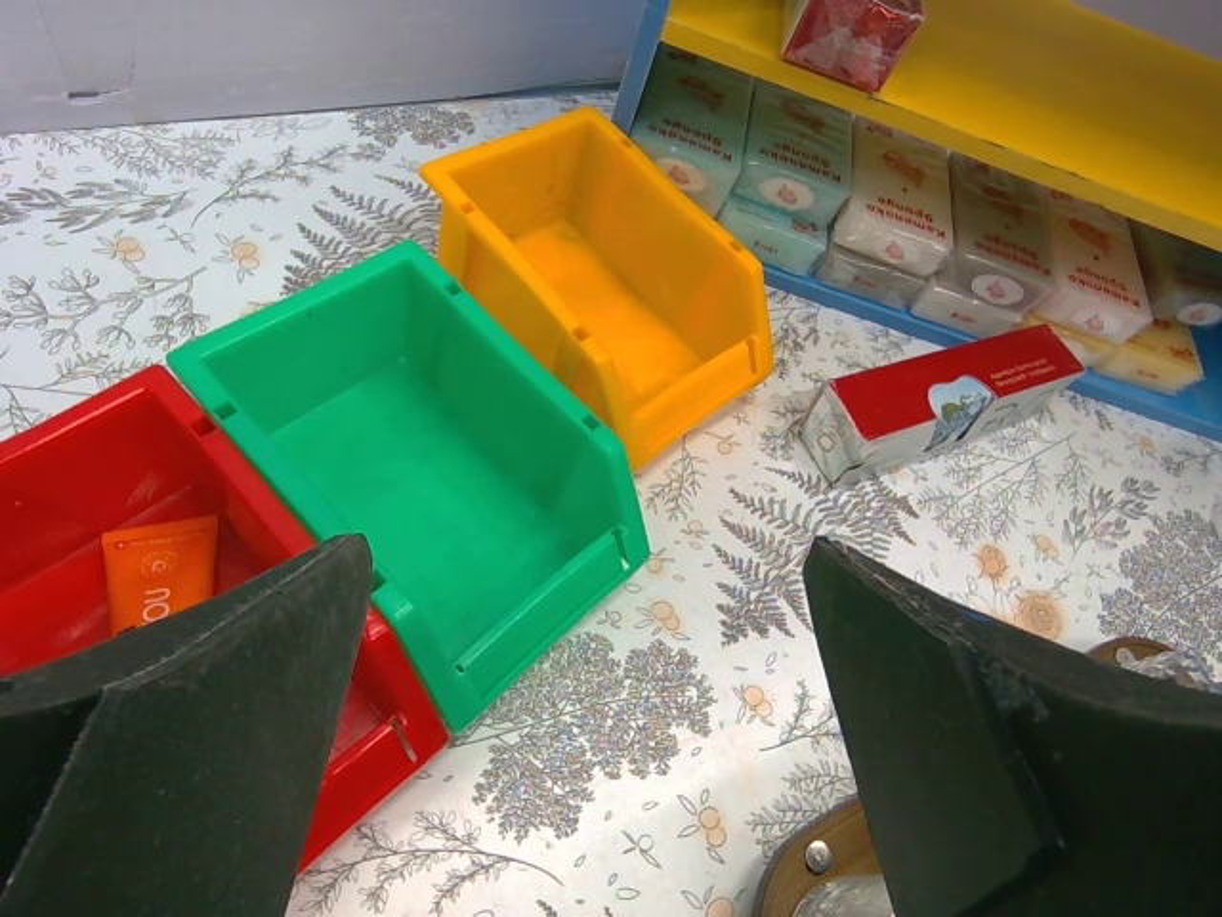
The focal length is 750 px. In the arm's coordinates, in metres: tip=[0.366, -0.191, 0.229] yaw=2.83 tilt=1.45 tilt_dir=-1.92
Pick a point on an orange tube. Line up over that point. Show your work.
Orange tube: at (159, 564)
Going straight down, the gripper lands at: (468, 757)
Offset right in the image ≈ -0.137 m
Offset up in the image ≈ 0.066 m
Image right, in the arm's axes = (cos(yaw), sin(yaw)) = (cos(2.83), sin(2.83)) = (-0.952, 0.307)
Image up, in the arm's axes = (-sin(yaw), cos(yaw)) = (-0.307, -0.952)
Move = offset right × image right + offset up × image up = -0.137 × (-0.952, 0.307) + 0.066 × (-0.307, -0.952) = (0.110, -0.105) m
Target = tip + move = (0.366, -0.191) + (0.110, -0.105) = (0.476, -0.296) m
Length of the move = √(0.110² + (-0.105)²) = 0.152 m
Lined up before the move (within 0.02 m)? 0.152 ≥ 0.02, so no
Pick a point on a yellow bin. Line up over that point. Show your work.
Yellow bin: at (631, 295)
Going straight down, the gripper lands at: (468, 757)
Offset right in the image ≈ 0.074 m
Offset up in the image ≈ 0.273 m
Image right, in the arm's axes = (cos(yaw), sin(yaw)) = (cos(2.83), sin(2.83)) = (-0.952, 0.307)
Image up, in the arm's axes = (-sin(yaw), cos(yaw)) = (-0.307, -0.952)
Move = offset right × image right + offset up × image up = 0.074 × (-0.952, 0.307) + 0.273 × (-0.307, -0.952) = (-0.154, -0.237) m
Target = tip + move = (0.366, -0.191) + (-0.154, -0.237) = (0.212, -0.428) m
Length of the move = √((-0.154)² + (-0.237)²) = 0.283 m
Lined up before the move (within 0.02 m)? 0.283 ≥ 0.02, so no
